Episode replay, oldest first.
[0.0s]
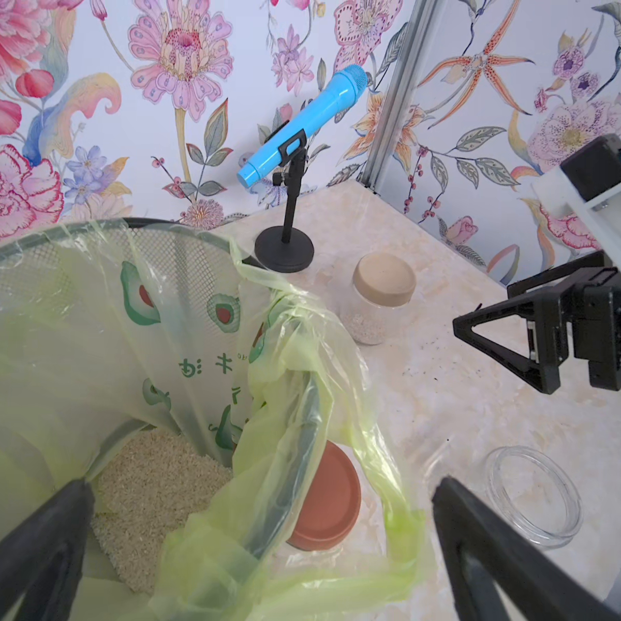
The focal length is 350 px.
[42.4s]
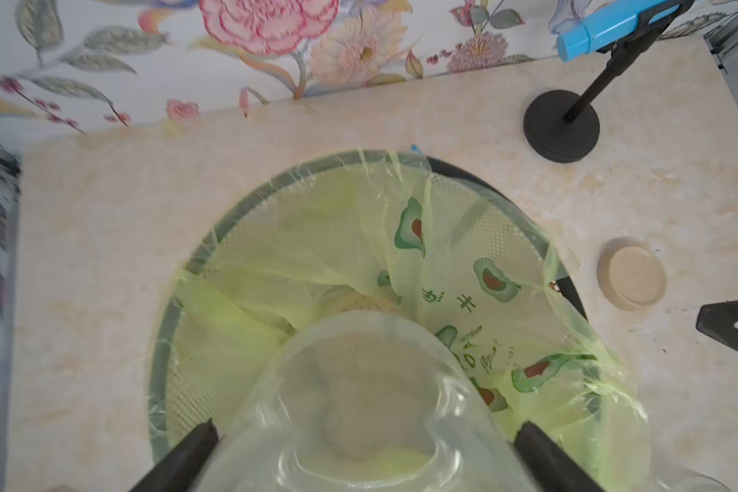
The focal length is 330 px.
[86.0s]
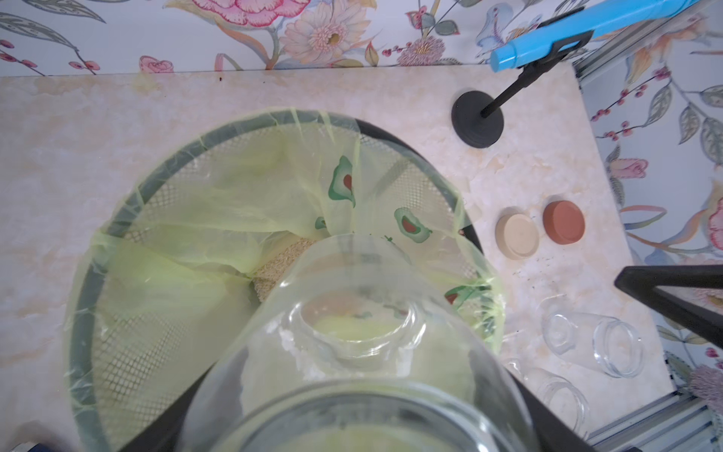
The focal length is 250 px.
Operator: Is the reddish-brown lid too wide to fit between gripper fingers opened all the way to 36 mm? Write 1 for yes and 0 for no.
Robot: 1
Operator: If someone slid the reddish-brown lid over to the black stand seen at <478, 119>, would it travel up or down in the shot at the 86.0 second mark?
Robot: up
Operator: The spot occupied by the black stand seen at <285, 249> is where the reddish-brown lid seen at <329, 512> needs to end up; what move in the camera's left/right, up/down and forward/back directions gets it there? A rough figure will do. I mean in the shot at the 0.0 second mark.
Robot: 16 mm to the left, 255 mm up, 355 mm forward
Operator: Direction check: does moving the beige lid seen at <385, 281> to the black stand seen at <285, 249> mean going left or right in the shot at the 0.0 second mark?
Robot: left
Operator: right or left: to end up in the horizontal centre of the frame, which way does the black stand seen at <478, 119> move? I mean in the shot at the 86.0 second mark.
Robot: left
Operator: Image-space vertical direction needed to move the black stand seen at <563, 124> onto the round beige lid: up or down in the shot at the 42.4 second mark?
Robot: down
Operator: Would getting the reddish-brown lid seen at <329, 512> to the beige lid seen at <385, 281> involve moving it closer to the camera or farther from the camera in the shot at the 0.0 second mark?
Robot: farther
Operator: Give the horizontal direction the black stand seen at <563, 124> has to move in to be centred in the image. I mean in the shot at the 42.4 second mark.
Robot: left
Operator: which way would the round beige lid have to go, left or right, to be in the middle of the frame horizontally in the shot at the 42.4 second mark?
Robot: left
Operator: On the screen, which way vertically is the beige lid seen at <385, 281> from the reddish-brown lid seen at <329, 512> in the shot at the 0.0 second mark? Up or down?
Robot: up
